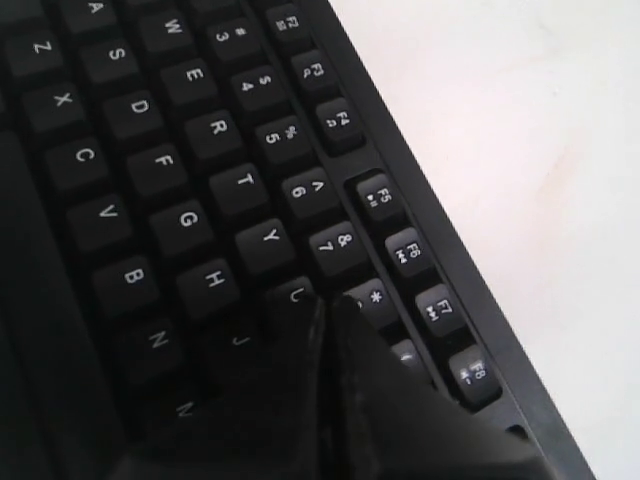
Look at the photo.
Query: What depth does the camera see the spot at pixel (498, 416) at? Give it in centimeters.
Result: 13.5cm
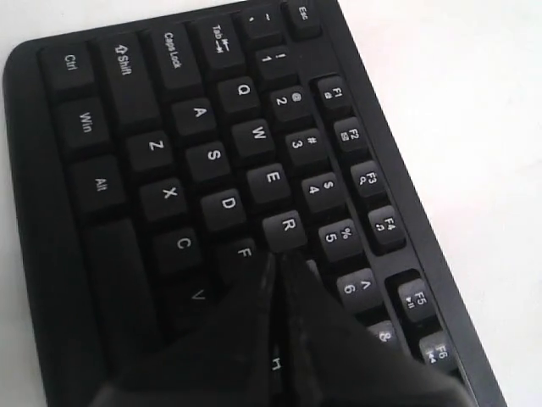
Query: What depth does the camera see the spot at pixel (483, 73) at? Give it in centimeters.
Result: 21.3cm
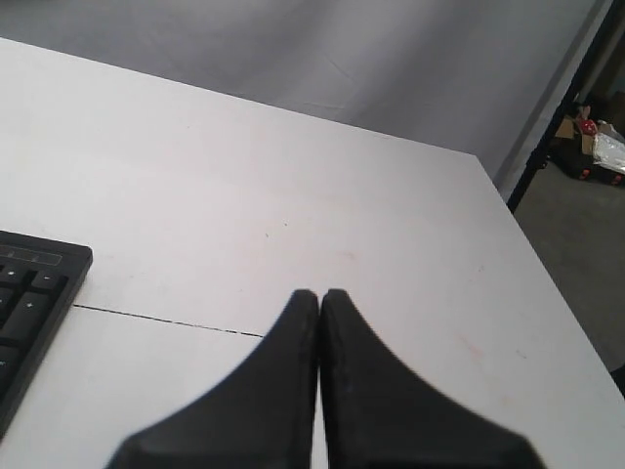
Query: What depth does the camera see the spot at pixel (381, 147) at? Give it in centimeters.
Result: 66.4cm
